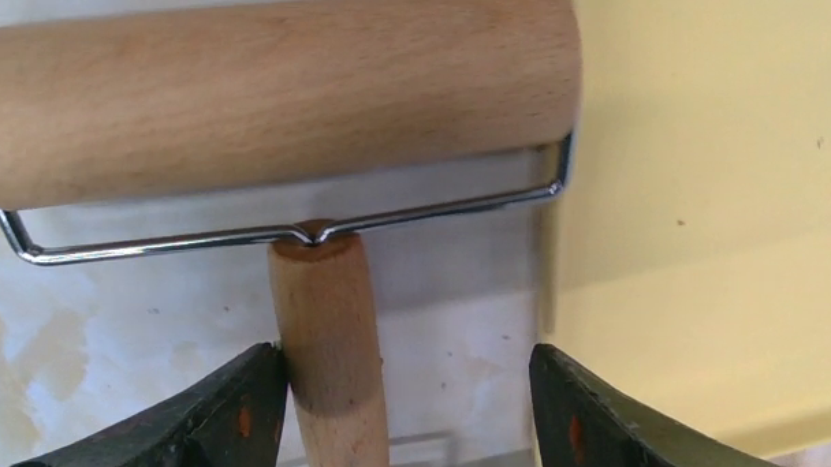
1. Does hugging the left side of the frame give less or more clearance from the roller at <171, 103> than hugging the right side?
[a] less
[b] more
a
2. Cropping in from just one edge, from which edge, bottom or top, would the roller survive longer than the wooden cylinder at <320, 280>?
[a] bottom
[b] top
a
3. With the camera held level facing south, which way from centre lies the roller, east or west?
[a] west
[b] east
b
4. If this photo were rotated 180 degrees, which would then sit nearer the top edge, the roller or the wooden cylinder at <320, 280>?
[a] the wooden cylinder
[b] the roller
a
